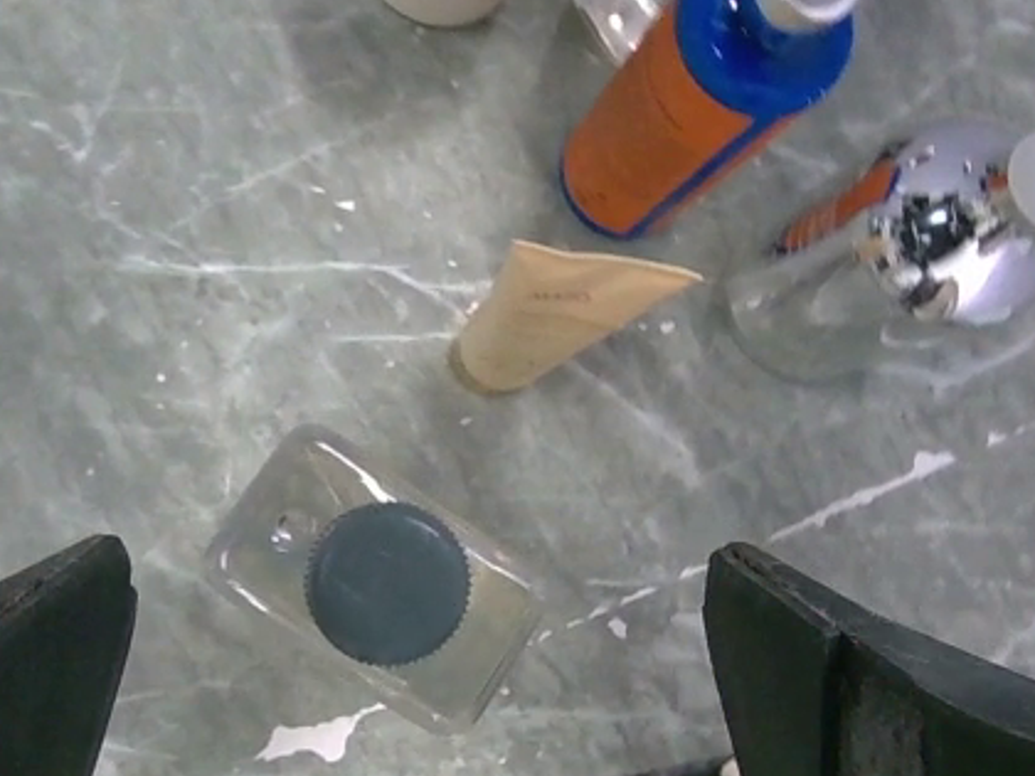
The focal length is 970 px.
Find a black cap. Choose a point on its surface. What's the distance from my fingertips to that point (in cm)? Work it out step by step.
Where the fingertips would meet: at (434, 551), depth ≈ 14.9 cm
Black cap: at (390, 570), depth ≈ 20.0 cm
Ahead = object depth - fingertip depth = 20.0 - 14.9 = 5.1 cm
Right of the fingertips ≈ -1.0 cm
Down from the fingertips ≈ 1.0 cm
Distance = sqrt(ahead^2 + right^2 + down^2) = sqrt(5.1^2 + (-1.0)^2 + 1.0^2) = 5.3 cm
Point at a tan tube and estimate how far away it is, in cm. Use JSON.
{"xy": [553, 301], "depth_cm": 28.7}
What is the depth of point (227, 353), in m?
0.38
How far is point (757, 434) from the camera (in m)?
0.42
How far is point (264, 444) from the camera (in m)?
0.38
